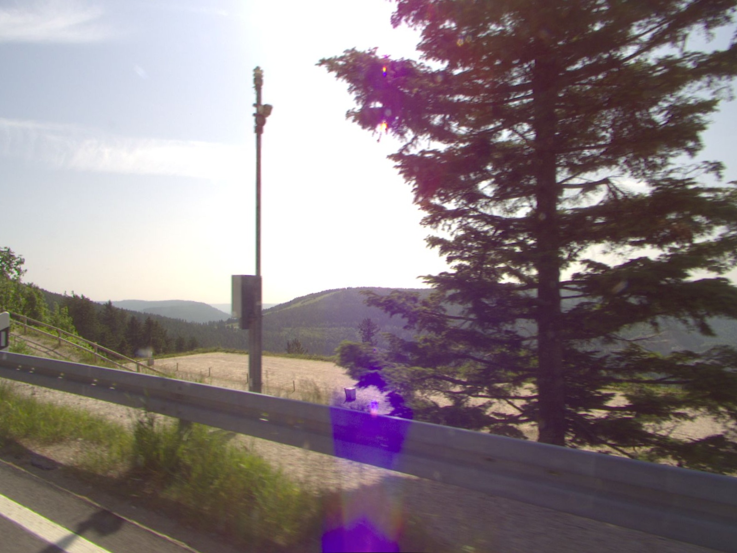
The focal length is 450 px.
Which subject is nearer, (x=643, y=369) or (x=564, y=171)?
(x=564, y=171)

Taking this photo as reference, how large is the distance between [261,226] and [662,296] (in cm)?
508

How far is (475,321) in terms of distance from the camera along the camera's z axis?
7.71m

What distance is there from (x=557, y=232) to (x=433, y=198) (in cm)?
189

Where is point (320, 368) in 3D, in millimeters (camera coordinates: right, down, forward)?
(-6148, 11444, 58094)

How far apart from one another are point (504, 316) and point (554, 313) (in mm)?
701

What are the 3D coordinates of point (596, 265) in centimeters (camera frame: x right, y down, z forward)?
(428, -20, 846)

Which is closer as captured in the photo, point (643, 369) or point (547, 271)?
point (547, 271)

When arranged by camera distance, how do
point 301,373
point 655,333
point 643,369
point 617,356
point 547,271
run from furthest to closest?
point 301,373, point 655,333, point 617,356, point 643,369, point 547,271

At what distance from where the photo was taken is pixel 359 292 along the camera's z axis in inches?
320

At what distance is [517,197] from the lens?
730cm

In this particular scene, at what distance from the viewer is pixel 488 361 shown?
29.7ft

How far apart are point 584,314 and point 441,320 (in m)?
2.95

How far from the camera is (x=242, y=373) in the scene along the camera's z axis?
56635 mm

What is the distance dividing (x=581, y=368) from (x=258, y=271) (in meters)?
5.18

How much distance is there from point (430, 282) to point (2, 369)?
18.5 ft

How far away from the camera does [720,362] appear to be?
5920 mm

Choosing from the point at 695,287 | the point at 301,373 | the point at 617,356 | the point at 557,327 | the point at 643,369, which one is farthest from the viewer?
the point at 301,373

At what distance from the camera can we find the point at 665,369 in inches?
234

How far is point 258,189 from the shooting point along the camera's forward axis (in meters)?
6.57

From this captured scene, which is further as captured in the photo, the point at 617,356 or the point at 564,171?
the point at 617,356

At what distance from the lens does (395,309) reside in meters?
7.84

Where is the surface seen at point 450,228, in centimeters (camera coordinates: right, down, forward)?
(164, -93, 912)
